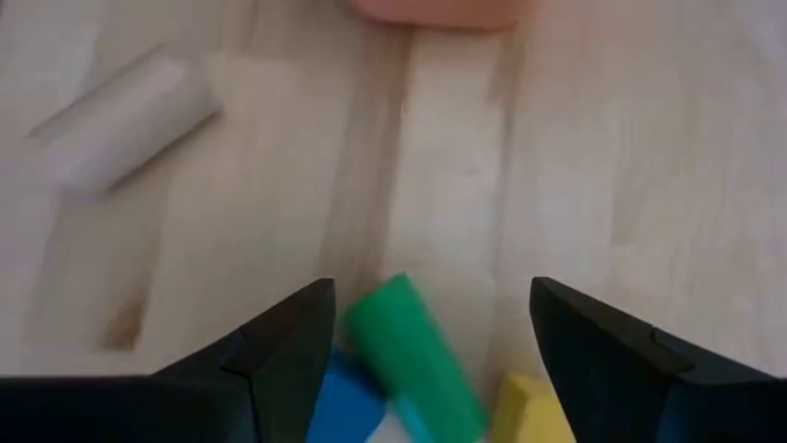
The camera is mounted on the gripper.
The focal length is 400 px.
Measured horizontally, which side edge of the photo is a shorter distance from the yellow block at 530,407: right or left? right
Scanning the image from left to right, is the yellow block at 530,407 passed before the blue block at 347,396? no
